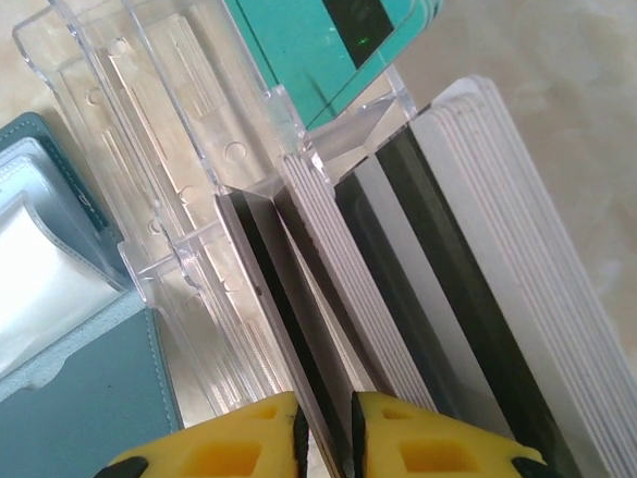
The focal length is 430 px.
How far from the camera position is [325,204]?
0.276ft

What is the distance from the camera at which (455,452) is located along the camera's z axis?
2.66 inches

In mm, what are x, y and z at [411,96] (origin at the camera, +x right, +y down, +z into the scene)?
(39, -60, 181)

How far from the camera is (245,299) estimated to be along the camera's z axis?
0.604 feet

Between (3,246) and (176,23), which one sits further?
(176,23)

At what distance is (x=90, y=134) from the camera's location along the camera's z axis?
0.188 meters

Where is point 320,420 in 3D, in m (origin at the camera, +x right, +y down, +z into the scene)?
(0.000, 0.036, 0.083)

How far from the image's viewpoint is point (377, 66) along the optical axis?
0.275 feet

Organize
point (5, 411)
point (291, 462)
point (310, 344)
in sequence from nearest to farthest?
point (291, 462), point (310, 344), point (5, 411)

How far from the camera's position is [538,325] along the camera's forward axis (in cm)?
6.9

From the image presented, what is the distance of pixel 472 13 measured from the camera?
0.183 m

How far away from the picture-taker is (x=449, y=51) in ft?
0.600

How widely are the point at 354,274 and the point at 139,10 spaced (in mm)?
171

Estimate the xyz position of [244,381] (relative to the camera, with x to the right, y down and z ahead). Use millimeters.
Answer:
(-32, 61, 183)

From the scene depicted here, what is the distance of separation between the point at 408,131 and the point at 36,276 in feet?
0.491

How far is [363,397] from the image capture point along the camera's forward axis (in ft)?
0.275

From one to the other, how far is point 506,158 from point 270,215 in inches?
2.05

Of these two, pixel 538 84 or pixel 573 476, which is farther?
pixel 538 84

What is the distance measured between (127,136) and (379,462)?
0.173 metres

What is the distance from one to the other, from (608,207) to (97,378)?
22.1 cm

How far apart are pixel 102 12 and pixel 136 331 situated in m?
0.137

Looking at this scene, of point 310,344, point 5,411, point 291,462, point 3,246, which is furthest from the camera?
point 5,411

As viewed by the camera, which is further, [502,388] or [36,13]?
[36,13]
